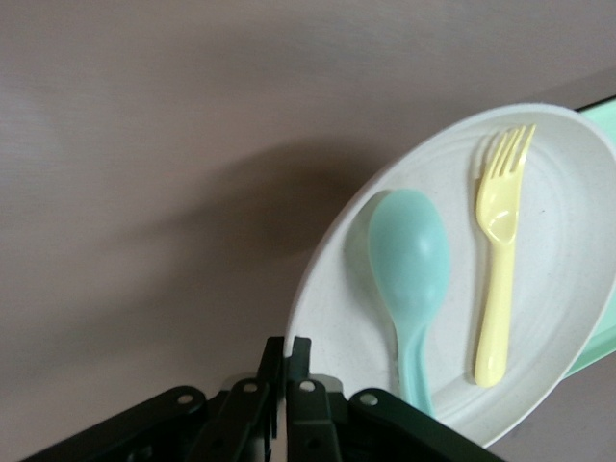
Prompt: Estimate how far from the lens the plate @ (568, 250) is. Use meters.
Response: 0.212 meters.

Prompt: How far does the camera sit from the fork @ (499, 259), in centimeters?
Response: 19.1 centimeters.

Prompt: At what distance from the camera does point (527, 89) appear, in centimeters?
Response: 26.4 centimeters.

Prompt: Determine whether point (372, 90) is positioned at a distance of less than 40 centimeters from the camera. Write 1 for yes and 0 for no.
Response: 1

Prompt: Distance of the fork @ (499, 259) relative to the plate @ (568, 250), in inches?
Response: 2.2 inches.

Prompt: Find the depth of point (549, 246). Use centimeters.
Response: 20.9 centimeters.

